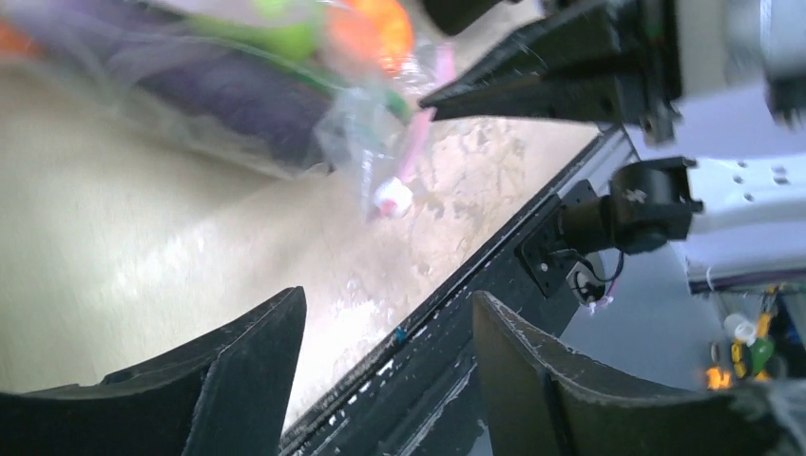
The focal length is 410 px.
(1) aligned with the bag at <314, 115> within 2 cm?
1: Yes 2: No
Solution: 2: No
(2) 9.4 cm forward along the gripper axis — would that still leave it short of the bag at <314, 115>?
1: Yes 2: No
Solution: 1: Yes
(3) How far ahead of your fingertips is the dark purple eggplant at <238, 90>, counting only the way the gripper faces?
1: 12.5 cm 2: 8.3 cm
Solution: 1: 12.5 cm
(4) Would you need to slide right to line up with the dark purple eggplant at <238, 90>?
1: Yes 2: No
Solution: 2: No
